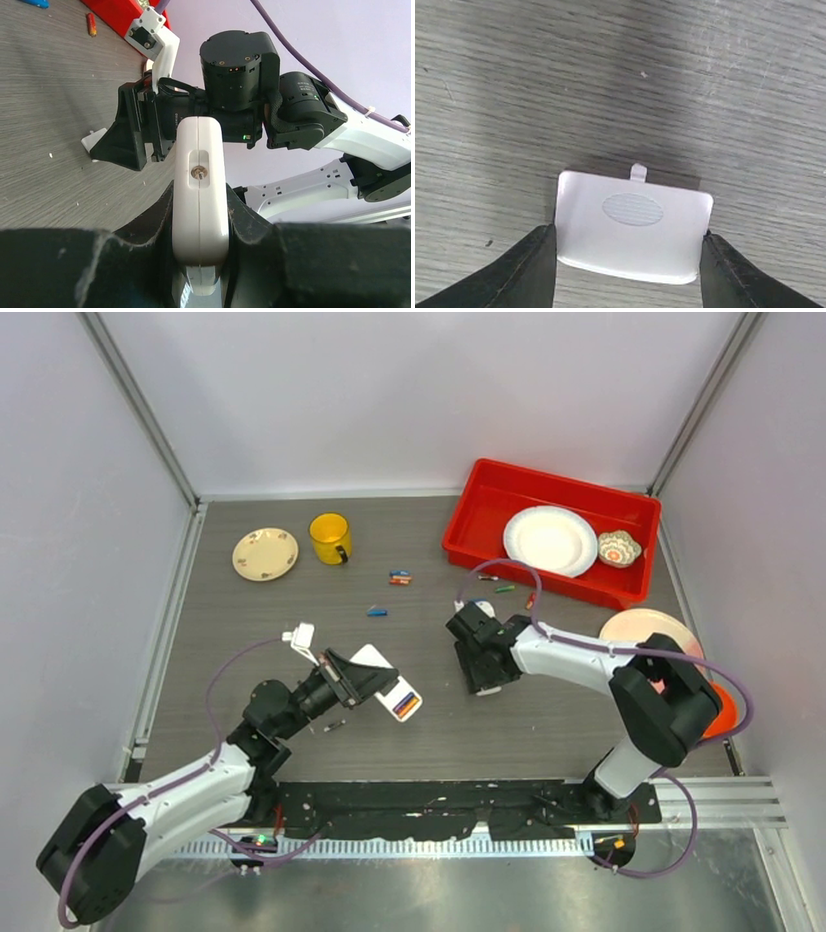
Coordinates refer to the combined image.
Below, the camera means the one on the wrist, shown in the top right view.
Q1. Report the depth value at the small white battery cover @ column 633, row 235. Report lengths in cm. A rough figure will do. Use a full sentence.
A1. Seen from the camera, the small white battery cover @ column 633, row 235 lies at a depth of 14 cm.

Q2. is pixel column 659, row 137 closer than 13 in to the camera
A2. Yes.

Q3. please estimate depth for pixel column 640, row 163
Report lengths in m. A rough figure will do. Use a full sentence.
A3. Looking through the camera, pixel column 640, row 163 is about 0.15 m away.

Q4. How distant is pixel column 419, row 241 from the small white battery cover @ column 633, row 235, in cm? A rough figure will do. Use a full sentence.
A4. The Euclidean distance from the small white battery cover @ column 633, row 235 to pixel column 419, row 241 measures 7 cm.

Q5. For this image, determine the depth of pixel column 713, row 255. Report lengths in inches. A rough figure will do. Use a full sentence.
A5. In camera coordinates, pixel column 713, row 255 has a depth of 5 in.

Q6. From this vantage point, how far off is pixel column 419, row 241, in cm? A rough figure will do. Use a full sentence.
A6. Seen from the camera, pixel column 419, row 241 lies at a depth of 15 cm.

